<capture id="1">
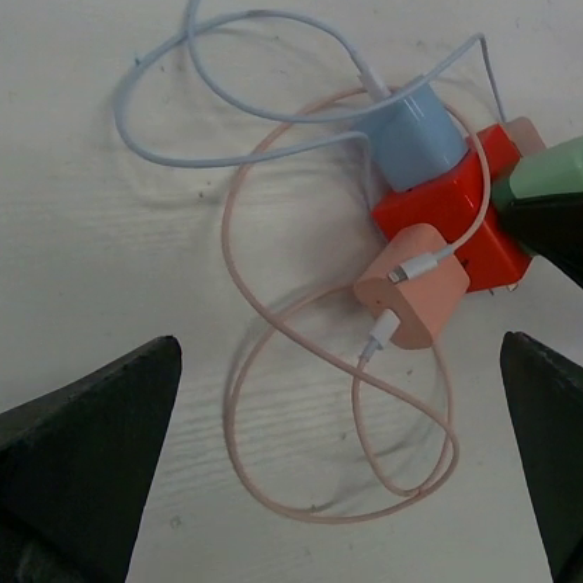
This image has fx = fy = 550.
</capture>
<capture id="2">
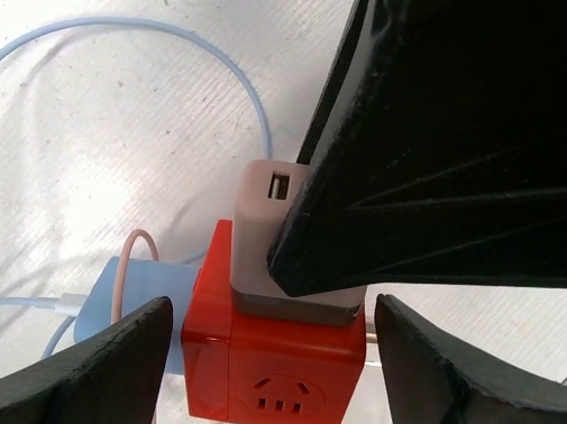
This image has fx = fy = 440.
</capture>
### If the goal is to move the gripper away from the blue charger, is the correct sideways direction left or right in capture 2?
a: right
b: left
a

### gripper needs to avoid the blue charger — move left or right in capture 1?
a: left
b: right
a

